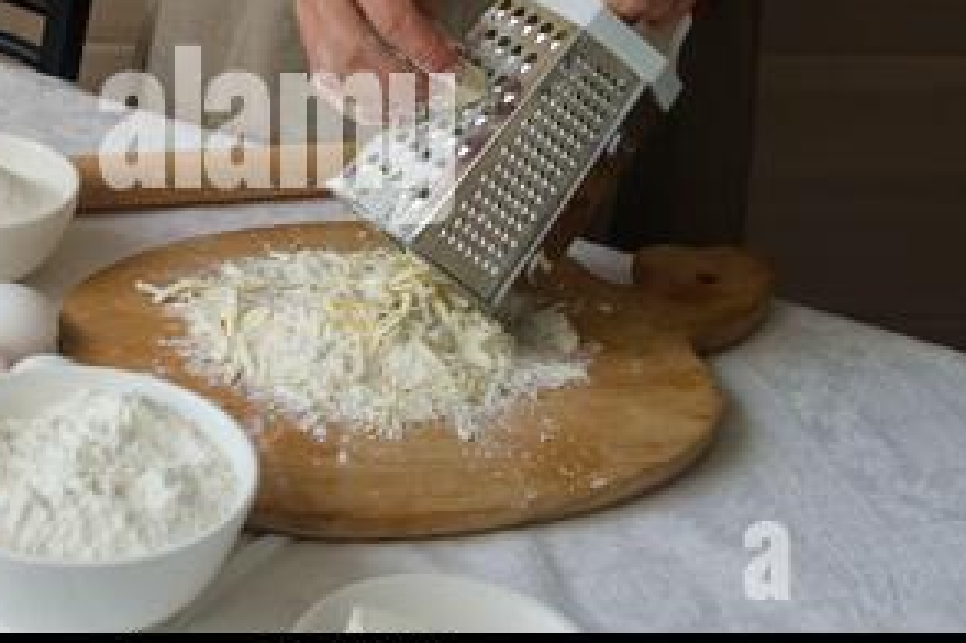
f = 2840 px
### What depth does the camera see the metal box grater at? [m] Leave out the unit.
1.46

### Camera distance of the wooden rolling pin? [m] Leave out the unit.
1.64

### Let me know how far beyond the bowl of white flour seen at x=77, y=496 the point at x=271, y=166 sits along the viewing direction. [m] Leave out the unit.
0.44

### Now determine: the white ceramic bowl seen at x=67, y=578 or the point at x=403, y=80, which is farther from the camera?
point at x=403, y=80

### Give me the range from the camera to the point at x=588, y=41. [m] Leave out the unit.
1.46

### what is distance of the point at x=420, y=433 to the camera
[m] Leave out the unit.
1.39

